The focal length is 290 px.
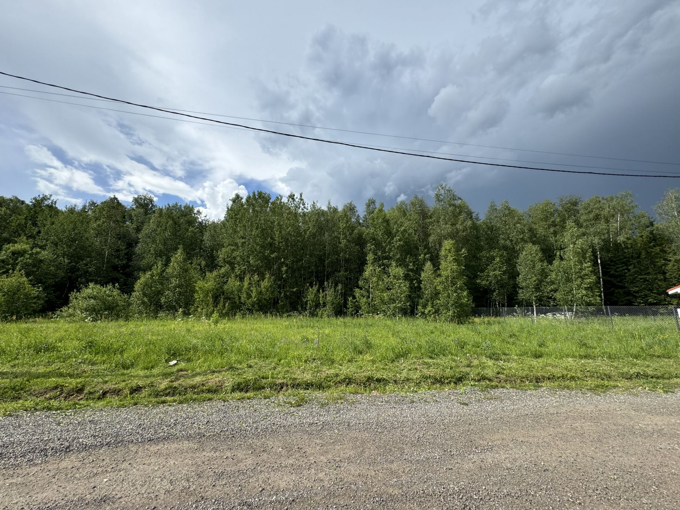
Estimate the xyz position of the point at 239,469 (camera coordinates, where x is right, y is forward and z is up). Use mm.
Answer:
(-1053, 2980, -2242)

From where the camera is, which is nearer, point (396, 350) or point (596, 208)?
point (396, 350)

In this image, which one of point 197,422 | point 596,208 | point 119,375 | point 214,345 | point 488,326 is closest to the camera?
point 197,422

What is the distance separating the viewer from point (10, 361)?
6523 millimetres

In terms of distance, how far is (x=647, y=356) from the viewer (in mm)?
7980

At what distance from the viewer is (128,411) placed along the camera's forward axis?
4.36 m

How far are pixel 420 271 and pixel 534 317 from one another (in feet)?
39.5

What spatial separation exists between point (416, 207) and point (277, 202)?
19.5 m

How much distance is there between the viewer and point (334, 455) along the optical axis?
3.27 m

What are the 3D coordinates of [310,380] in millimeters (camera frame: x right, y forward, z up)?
(-603, 5746, -2523)

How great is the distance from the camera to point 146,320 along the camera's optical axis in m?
15.5

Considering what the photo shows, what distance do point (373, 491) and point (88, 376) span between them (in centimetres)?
613

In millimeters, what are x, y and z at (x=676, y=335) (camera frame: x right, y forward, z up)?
(11719, 9914, -2802)

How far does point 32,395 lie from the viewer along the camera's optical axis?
4871 millimetres

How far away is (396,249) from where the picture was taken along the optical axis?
33562mm

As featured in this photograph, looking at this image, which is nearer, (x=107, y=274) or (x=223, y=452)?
(x=223, y=452)

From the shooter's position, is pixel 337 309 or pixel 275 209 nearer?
pixel 337 309

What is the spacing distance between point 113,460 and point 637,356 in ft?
39.3

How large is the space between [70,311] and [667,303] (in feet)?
194

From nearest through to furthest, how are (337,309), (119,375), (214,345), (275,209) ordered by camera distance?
(119,375), (214,345), (337,309), (275,209)

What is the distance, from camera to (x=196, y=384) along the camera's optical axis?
17.8 ft

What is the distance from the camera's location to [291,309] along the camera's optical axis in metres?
31.1

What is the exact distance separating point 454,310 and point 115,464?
2165 centimetres
